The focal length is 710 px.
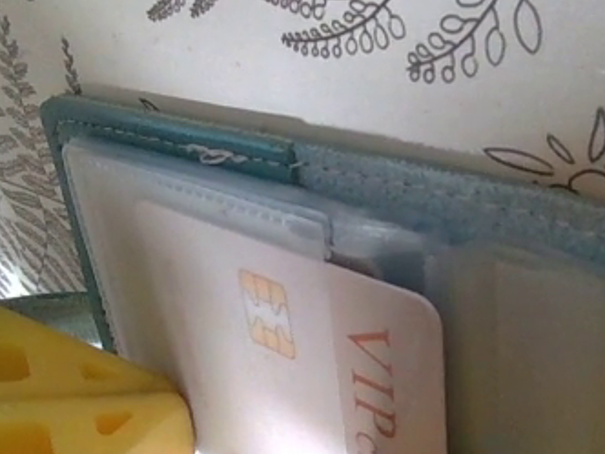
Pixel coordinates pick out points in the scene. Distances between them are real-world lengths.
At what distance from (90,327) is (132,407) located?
4.4cm

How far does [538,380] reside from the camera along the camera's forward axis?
0.07 metres

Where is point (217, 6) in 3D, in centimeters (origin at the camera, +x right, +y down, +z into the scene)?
(-1.0, -2.8, 9.3)

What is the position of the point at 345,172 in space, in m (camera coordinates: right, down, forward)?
(0.005, -0.006, 0.084)

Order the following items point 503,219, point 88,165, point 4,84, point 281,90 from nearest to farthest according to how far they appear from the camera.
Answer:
point 503,219 < point 281,90 < point 88,165 < point 4,84

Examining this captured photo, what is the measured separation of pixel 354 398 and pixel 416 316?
1.8 cm

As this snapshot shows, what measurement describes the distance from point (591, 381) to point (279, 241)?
0.04 metres

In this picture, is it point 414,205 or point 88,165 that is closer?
point 414,205

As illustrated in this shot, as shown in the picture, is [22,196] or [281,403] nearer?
[281,403]

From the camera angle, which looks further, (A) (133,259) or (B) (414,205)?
(A) (133,259)

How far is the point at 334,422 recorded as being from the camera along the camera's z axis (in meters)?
0.09

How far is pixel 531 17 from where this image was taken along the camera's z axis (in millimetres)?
64

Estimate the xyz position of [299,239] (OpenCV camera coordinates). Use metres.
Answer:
(0.000, 0.002, 0.085)

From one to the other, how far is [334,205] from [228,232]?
1.7 cm

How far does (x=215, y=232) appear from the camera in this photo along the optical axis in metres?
0.10

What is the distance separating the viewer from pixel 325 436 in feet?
0.31

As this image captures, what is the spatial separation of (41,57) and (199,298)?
0.176ft

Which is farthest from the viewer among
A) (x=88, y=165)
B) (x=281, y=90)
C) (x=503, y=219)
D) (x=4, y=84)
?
(x=4, y=84)

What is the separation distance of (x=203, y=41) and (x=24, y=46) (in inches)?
1.90

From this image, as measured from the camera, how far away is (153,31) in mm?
104

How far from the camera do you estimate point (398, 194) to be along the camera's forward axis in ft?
0.26

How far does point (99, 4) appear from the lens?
11.0cm

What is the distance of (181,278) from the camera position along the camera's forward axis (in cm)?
10.7
